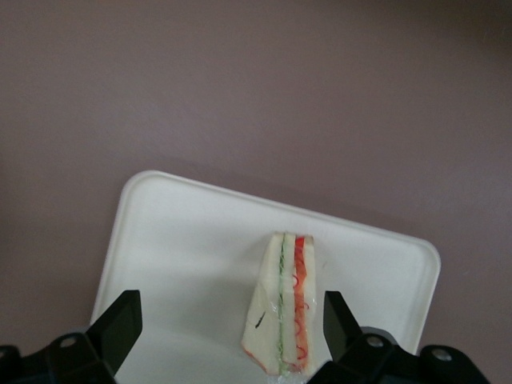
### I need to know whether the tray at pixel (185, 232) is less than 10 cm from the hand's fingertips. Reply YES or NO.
NO

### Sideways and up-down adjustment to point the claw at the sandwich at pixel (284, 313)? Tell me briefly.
About 3.8 cm to the right and 8.0 cm down.

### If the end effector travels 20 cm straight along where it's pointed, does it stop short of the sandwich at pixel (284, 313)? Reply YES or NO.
NO

